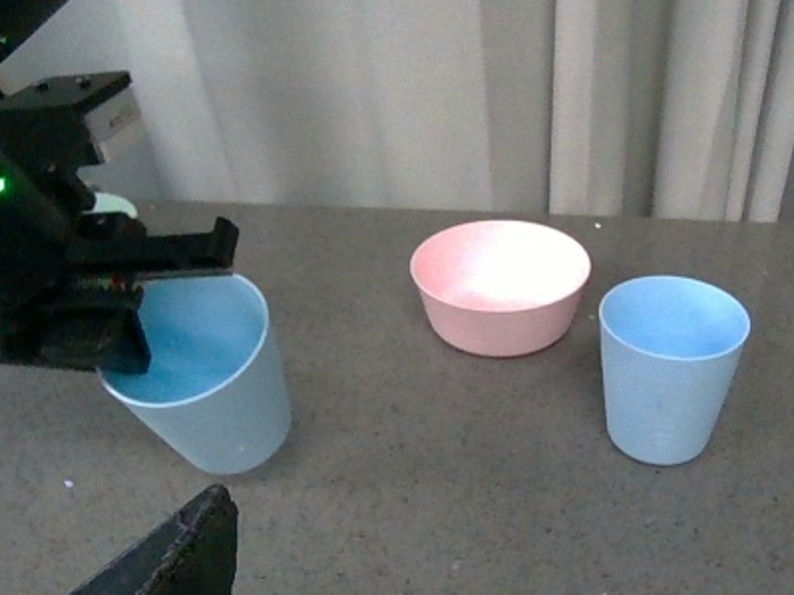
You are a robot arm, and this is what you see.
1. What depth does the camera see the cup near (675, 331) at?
456mm
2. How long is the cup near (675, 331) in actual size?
103mm
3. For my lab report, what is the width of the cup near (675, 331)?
67mm
